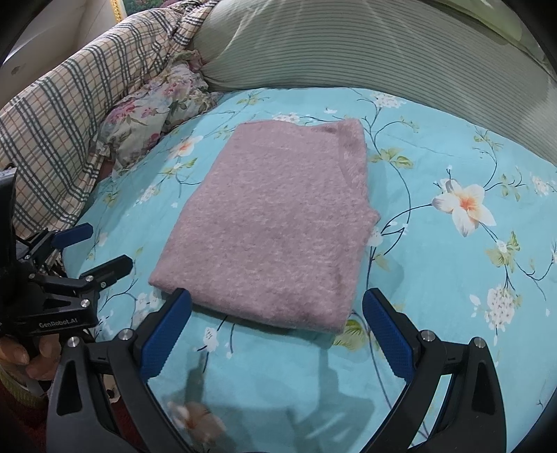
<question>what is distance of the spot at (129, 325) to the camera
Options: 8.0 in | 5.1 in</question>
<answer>8.0 in</answer>
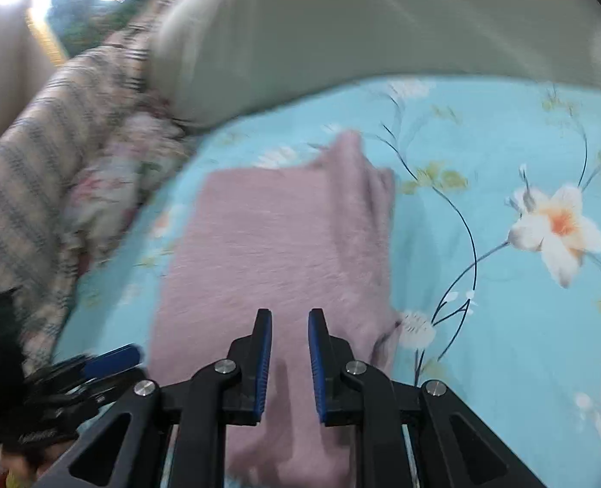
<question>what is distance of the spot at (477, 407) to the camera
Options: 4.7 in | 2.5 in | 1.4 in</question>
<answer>4.7 in</answer>
